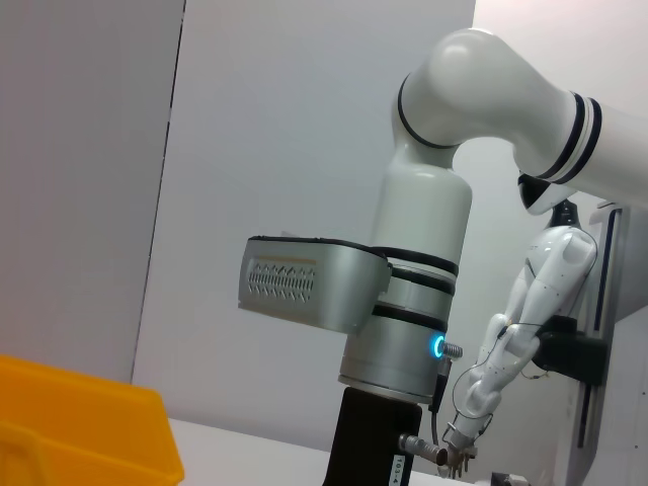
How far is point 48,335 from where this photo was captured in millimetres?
681

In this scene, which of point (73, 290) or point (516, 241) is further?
point (516, 241)

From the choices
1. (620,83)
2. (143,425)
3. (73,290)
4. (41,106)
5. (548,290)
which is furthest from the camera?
(620,83)

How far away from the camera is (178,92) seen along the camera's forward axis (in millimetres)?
874

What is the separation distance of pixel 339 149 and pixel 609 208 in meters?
1.41

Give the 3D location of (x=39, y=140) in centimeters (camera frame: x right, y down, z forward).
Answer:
(-27.6, -10.5, 62.1)

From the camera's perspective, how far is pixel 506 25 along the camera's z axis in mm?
2453

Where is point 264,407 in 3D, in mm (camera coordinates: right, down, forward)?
(-72, 223, 849)

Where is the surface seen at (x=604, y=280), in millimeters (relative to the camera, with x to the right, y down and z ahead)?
(871, 108, 1886)

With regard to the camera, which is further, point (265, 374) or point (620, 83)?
point (620, 83)

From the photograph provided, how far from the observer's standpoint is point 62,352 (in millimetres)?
713

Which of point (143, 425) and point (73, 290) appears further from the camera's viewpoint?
point (73, 290)

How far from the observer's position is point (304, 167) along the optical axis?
2.777 feet

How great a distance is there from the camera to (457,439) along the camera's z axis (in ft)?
6.34

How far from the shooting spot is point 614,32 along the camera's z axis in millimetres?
2396

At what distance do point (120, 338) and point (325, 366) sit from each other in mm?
280

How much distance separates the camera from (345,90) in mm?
840

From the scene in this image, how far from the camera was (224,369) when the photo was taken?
0.86m

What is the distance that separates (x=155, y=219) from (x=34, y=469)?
0.53 meters

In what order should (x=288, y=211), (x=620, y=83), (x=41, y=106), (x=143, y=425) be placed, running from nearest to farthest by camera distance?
(x=143, y=425) → (x=41, y=106) → (x=288, y=211) → (x=620, y=83)

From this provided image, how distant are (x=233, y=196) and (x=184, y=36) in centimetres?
23.7

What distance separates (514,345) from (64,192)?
1465 mm

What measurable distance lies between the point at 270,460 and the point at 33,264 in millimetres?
347
